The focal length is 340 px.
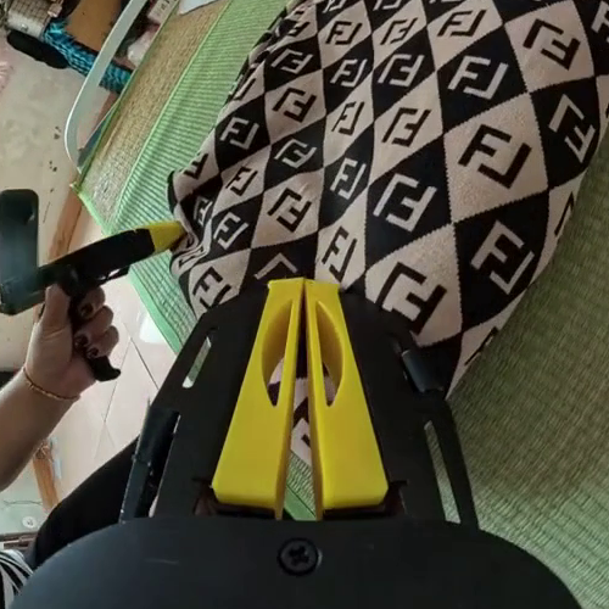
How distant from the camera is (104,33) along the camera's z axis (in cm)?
146.1

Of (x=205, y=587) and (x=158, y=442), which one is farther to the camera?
(x=158, y=442)

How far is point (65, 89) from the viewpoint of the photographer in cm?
191.3

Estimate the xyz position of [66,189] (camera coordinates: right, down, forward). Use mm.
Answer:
(-1999, -960, 2341)

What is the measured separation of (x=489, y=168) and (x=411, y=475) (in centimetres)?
9.2

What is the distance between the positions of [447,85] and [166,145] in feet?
0.969

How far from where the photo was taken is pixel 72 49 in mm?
1431

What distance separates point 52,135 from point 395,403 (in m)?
3.146

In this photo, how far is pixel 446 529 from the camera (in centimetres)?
4.9

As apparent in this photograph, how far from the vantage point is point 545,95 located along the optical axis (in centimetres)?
8.3

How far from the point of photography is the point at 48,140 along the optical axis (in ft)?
6.752

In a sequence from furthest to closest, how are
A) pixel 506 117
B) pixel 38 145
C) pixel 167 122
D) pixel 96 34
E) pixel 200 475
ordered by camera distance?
pixel 38 145, pixel 96 34, pixel 167 122, pixel 506 117, pixel 200 475

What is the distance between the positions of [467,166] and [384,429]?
0.279ft

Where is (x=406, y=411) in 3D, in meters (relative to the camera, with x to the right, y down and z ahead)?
(0.024, 0.025, 0.076)

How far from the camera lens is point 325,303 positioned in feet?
0.358

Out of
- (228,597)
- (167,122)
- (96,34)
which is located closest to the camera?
(228,597)

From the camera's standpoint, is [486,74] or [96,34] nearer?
[486,74]

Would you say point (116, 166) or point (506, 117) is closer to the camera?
point (506, 117)

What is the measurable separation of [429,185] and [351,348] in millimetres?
62

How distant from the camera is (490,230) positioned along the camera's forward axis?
9.8 centimetres

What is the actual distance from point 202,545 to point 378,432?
4.3 cm

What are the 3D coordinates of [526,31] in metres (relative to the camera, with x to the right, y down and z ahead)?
(0.081, -0.098, 0.083)

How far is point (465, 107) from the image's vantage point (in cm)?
9.9
